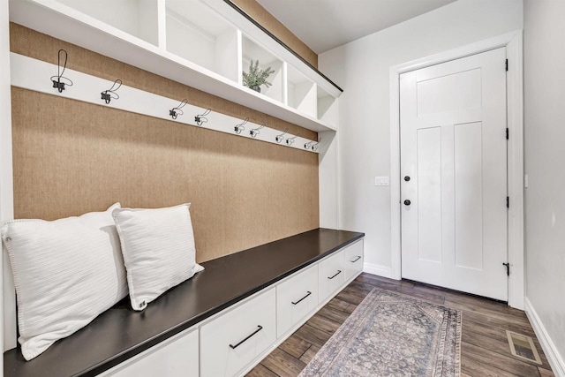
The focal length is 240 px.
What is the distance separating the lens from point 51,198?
112 cm

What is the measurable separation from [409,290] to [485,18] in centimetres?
256

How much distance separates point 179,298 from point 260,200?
1200 mm

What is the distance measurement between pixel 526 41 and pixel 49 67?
314 cm

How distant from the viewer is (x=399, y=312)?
1.95 m

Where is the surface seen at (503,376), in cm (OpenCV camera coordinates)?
(119, 102, 132)

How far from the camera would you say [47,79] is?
1.10 meters

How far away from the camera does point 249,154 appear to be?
2148mm

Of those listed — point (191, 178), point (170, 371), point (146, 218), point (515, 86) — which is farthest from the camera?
point (515, 86)

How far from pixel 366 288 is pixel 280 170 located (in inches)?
57.3

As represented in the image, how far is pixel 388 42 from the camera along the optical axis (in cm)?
266

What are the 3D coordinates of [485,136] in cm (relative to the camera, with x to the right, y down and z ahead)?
(181, -47, 218)

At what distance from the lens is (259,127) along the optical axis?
7.29 ft

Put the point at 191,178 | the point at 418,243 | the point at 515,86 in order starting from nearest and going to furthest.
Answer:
the point at 191,178 < the point at 515,86 < the point at 418,243

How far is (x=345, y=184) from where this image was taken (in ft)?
9.70

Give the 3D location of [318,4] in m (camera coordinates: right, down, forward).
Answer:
(0.34, -1.74, 2.31)

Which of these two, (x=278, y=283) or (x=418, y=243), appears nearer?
(x=278, y=283)

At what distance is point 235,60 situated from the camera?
5.52ft

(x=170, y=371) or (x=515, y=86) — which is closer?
(x=170, y=371)

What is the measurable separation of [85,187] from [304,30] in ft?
8.52

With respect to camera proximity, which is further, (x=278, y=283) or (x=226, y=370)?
(x=278, y=283)

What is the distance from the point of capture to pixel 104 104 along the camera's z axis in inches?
50.2

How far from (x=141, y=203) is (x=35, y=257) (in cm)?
62
